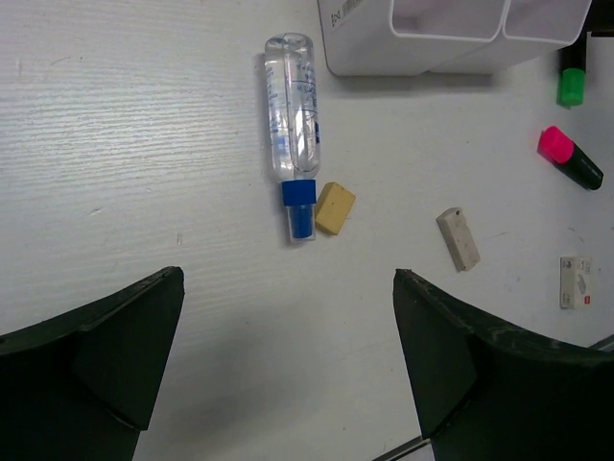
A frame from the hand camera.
What's the distance between the surface at <200, 316> and the surface at <438, 443>?
(1) 4.3 inches
(2) 10.8 inches
(3) 2.7 inches
(4) 6.8 inches

4

distance camera the surface at <284, 133>
(1) 9.3 inches
(2) 5.2 inches

1

Depth to the surface at <438, 443>, please.
(1) 3.9 inches
(2) 8.1 inches
(3) 16.6 inches
(4) 1.9 inches

1

distance camera the surface at <119, 301>
(1) 10.1 inches
(2) 4.1 inches
(3) 6.5 inches
(4) 15.8 inches

2

Please estimate how far the surface at <119, 301> lies from the surface at <415, 83>.
(1) 17.4 inches
(2) 11.5 inches

2

What is the distance between the camera and the surface at <558, 112>?
(1) 15.7 inches
(2) 28.5 inches
(3) 4.8 inches
(4) 8.7 inches

1

Which of these two is further from the camera: the surface at <200, 316>, the surface at <415, 83>?
(1) the surface at <415, 83>
(2) the surface at <200, 316>

1

